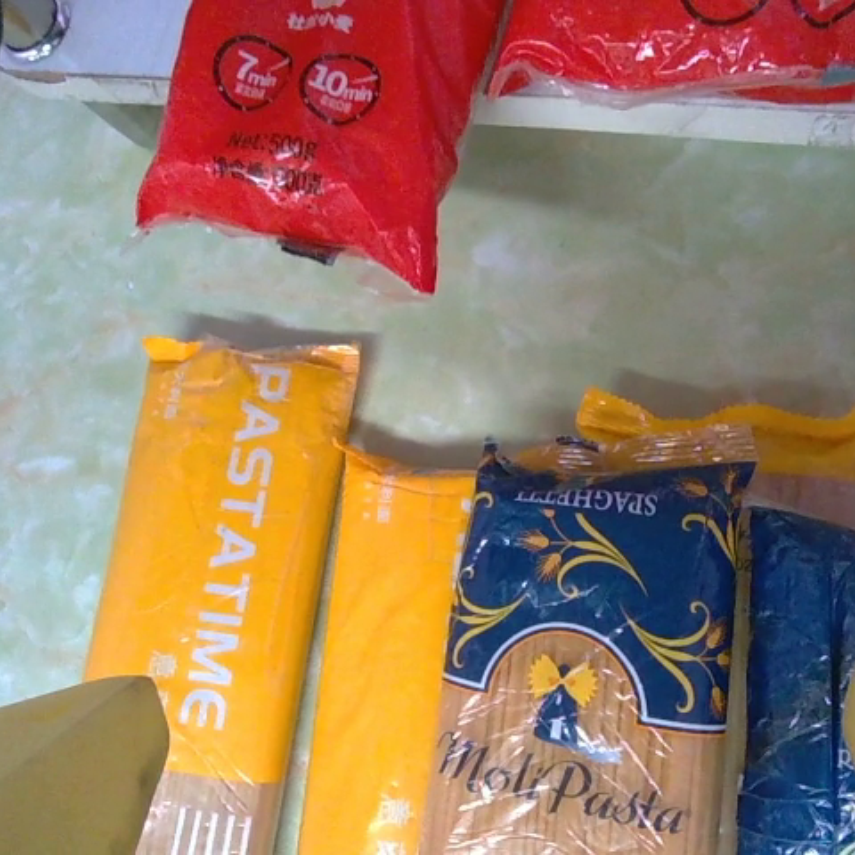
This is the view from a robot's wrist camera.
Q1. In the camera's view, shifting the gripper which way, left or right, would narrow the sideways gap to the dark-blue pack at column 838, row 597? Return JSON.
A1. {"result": "right"}

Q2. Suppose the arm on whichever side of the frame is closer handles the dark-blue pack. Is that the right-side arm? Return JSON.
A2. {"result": "yes"}

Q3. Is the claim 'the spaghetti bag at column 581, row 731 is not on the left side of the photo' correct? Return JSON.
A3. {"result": "yes"}

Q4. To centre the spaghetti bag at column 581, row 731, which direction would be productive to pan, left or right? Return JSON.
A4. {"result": "right"}

